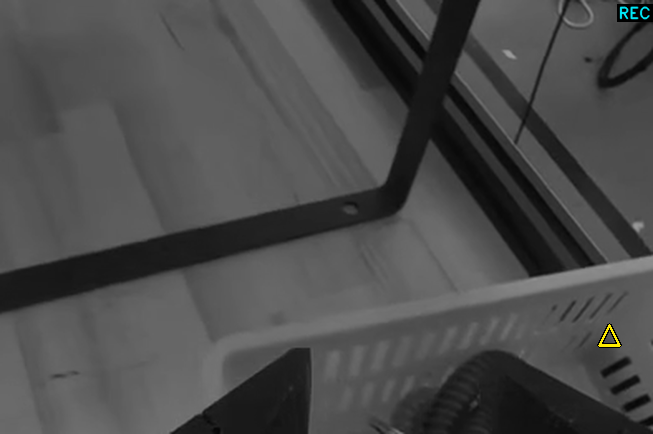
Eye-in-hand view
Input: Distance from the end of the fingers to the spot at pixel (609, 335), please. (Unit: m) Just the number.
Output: 0.112
